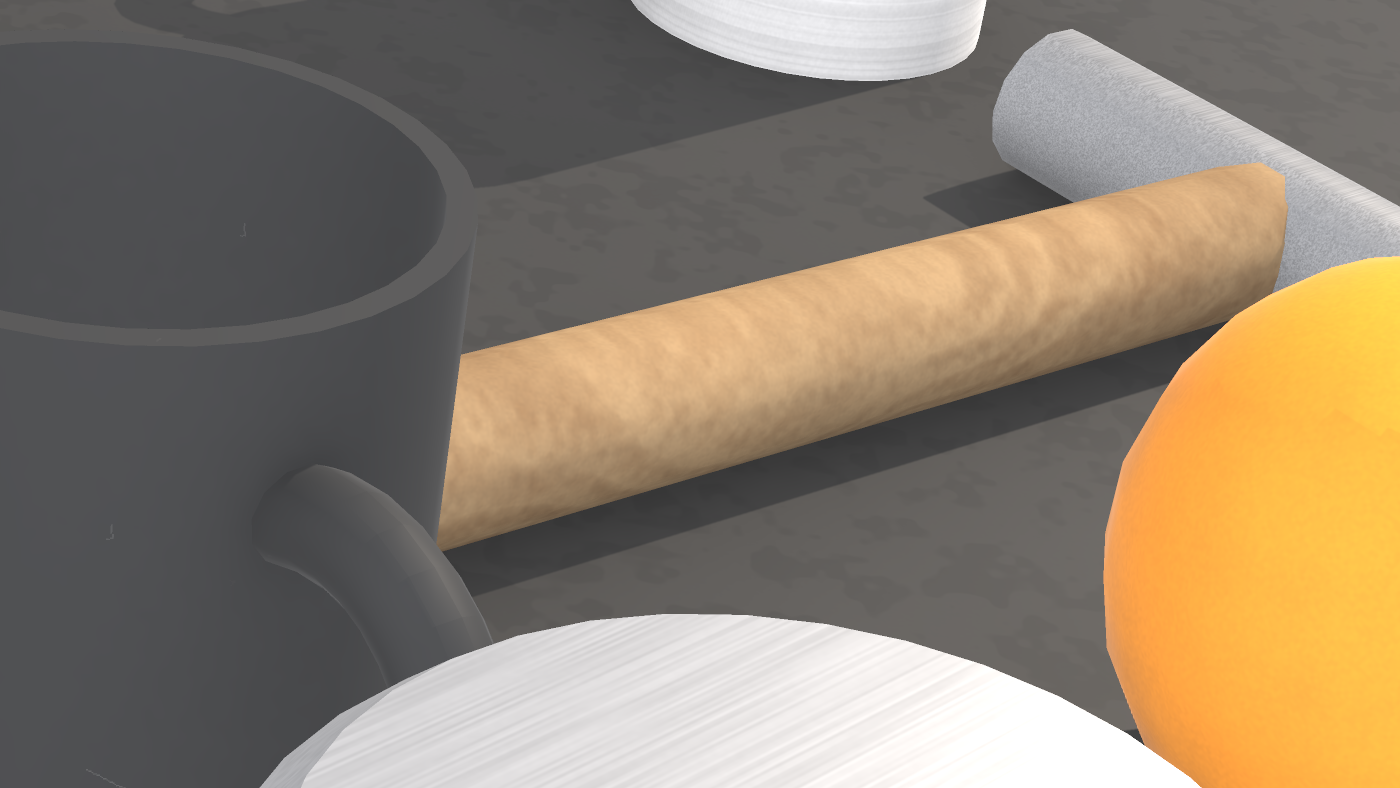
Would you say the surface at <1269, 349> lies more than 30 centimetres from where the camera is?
yes
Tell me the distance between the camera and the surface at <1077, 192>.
~54.9 centimetres
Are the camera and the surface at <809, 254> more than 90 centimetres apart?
no
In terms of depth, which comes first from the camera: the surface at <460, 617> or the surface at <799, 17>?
the surface at <460, 617>
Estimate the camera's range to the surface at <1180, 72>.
~62.3 centimetres
